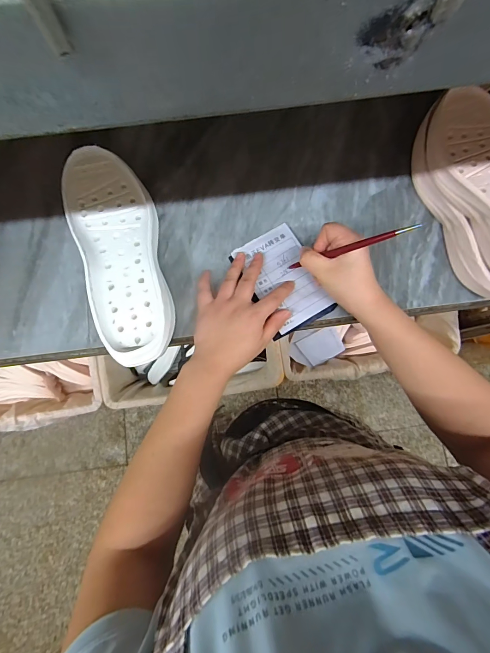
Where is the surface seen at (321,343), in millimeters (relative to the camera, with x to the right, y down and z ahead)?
(223, 50, 965)

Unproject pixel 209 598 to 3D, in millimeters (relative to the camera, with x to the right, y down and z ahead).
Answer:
(-20, 156, 190)

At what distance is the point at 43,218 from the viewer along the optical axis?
0.453 m

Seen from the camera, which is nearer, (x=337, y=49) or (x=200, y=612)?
(x=337, y=49)

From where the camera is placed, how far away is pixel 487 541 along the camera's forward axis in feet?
0.611

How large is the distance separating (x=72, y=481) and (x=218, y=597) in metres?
1.357

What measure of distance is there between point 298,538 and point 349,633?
4.8 centimetres

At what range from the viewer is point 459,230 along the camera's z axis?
0.409m

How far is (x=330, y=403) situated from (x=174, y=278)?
1071mm

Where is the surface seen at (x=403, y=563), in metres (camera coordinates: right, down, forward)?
(0.090, 0.134, 0.188)

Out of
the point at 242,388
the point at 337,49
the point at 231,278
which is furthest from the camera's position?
the point at 242,388

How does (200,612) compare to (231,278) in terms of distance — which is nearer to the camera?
(200,612)

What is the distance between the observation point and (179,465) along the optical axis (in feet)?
1.087

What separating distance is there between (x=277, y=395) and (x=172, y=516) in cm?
106.7

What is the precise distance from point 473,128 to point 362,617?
508 millimetres

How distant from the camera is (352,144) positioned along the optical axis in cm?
46.5

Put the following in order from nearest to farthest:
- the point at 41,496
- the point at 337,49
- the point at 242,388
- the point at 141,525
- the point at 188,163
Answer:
the point at 337,49
the point at 141,525
the point at 188,163
the point at 242,388
the point at 41,496

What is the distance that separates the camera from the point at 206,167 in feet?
1.511

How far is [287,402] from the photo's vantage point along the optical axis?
544 millimetres

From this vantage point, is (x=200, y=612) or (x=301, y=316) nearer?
(x=200, y=612)

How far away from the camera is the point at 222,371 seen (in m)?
0.374

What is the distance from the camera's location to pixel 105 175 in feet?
1.440

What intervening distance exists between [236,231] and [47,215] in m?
0.260
